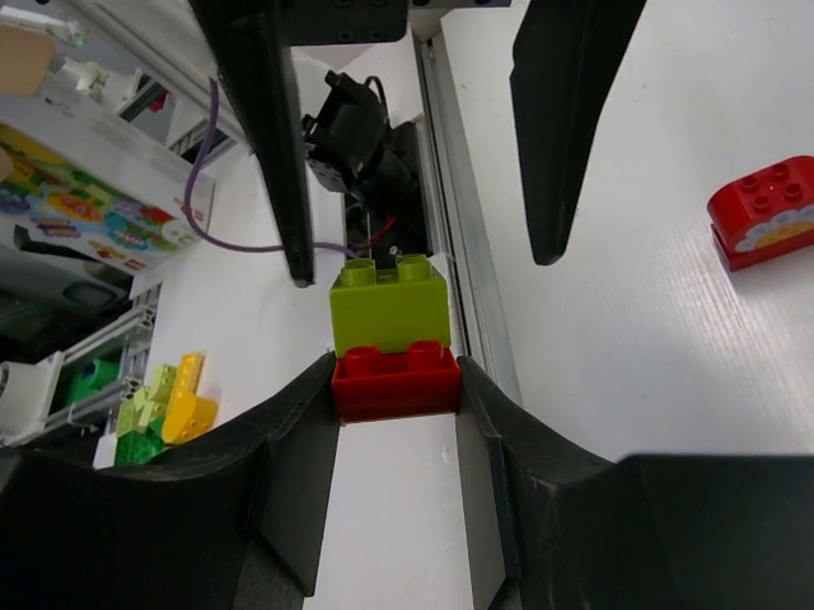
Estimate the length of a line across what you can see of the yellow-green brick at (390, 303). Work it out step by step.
Actual span ≈ 3.2 cm
Edges: (329, 309), (447, 298)
Apparent span = sqrt((447 - 329)^2 + (309 - 298)^2) = 119 px
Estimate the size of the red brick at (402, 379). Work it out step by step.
Actual span ≈ 3.2 cm
Edges: (332, 387), (461, 374)
Apparent span = sqrt((461 - 332)^2 + (387 - 374)^2) = 130 px
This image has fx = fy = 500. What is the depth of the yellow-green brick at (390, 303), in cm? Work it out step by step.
Distance from the camera = focal length * actual span / apparent span = 500 * 3.2 / 119 = 13.4 cm
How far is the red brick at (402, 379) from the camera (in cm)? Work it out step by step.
Distance from the camera = focal length * actual span / apparent span = 500 * 3.2 / 130 = 12.3 cm
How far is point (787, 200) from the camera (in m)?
0.283
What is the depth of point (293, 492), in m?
0.088
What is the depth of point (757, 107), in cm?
37.3
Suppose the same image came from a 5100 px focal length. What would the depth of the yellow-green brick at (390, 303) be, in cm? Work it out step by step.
Distance from the camera = focal length * actual span / apparent span = 5100 * 3.2 / 119 = 137.1 cm
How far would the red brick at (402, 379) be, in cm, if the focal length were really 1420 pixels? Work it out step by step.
Distance from the camera = focal length * actual span / apparent span = 1420 * 3.2 / 130 = 35.0 cm
